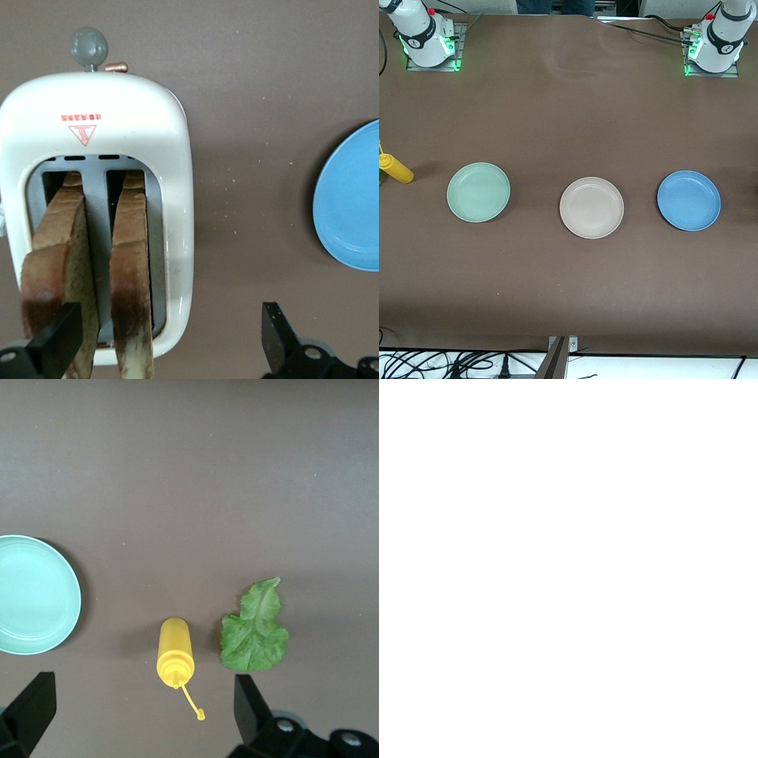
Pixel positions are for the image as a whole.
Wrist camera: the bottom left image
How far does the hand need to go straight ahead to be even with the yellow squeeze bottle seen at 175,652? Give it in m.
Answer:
Close to 0.213 m.
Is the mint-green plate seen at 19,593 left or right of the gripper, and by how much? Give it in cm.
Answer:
Around 23.2 cm left.
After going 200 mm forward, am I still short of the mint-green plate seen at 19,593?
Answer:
Yes
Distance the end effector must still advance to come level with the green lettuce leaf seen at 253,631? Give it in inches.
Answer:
About 13.0 in.
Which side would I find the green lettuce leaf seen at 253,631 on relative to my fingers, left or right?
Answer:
Right, no doubt.
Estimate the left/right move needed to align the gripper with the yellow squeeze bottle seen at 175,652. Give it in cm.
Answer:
Best guess: 2.3 cm right.
